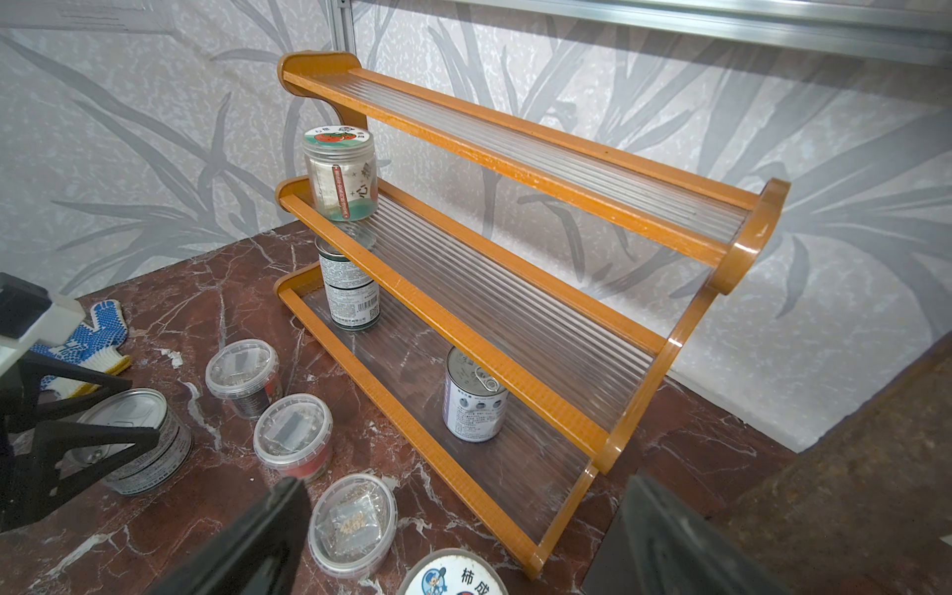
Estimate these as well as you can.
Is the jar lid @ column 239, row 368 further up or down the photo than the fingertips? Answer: up
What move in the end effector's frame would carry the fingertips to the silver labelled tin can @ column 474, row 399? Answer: right: 0.7 centimetres; down: 14.7 centimetres; forward: 19.7 centimetres
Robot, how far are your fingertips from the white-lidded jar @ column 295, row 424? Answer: around 30.1 centimetres
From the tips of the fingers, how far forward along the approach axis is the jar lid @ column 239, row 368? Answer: around 23.9 centimetres
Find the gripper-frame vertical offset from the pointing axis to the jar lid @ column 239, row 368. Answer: down: 14.5 centimetres
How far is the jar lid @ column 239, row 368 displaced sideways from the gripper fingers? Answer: left: 25.6 centimetres
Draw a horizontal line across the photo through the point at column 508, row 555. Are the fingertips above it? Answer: yes
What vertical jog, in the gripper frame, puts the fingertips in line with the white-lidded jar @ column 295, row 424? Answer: down: 16.6 centimetres
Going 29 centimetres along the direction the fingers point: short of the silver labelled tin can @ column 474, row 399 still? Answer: no
